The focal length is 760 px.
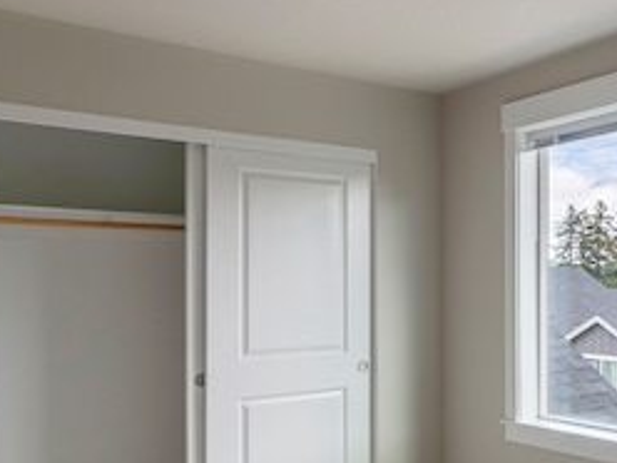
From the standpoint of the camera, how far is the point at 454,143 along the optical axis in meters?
4.43

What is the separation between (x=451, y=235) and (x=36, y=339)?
90.5 inches

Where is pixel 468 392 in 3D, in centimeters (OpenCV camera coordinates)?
(92, 92, 423)

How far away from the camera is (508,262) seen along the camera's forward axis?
13.0ft

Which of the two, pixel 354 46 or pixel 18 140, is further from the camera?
pixel 18 140

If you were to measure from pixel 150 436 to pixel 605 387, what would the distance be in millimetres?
2500

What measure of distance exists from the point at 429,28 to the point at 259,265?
1443 mm

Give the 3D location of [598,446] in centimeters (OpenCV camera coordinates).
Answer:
(135, 100, 334)

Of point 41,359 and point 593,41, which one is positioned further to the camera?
point 41,359

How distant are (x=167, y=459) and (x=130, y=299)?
3.05 ft

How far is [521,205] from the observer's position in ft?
12.9

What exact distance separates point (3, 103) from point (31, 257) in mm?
1021

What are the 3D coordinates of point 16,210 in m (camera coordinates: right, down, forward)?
(-1.43, -0.09, 4.10)

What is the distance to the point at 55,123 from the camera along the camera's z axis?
3496mm

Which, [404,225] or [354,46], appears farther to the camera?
[404,225]

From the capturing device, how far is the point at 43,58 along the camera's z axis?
137 inches

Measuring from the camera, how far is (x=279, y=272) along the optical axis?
13.2 feet

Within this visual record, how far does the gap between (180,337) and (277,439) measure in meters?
0.93

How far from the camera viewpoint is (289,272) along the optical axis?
13.3 feet

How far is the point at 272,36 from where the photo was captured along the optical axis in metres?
3.59

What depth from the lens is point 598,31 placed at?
333 cm
